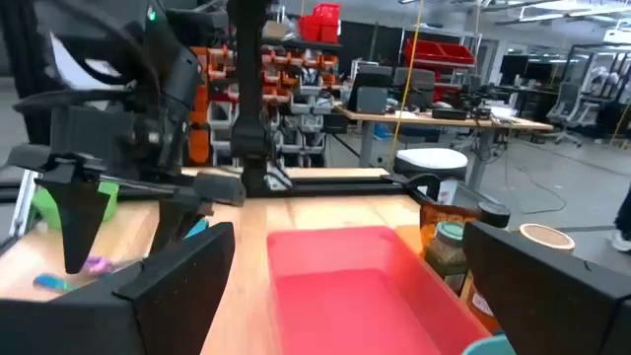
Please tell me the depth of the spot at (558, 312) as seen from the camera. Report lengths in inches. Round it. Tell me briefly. The range from the camera to the spot at (558, 312) is 3 in.
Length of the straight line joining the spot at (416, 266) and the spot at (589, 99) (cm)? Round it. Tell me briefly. The 3D distance between the spot at (416, 266) and the spot at (589, 99) comes to 598 cm.
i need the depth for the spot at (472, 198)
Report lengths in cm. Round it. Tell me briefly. The z-distance from the camera to the spot at (472, 198) is 303 cm.
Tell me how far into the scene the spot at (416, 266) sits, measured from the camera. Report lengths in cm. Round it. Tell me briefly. The spot at (416, 266) appears at a camera distance of 40 cm.
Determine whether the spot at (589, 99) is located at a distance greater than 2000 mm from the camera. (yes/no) yes
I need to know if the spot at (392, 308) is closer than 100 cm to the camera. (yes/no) yes
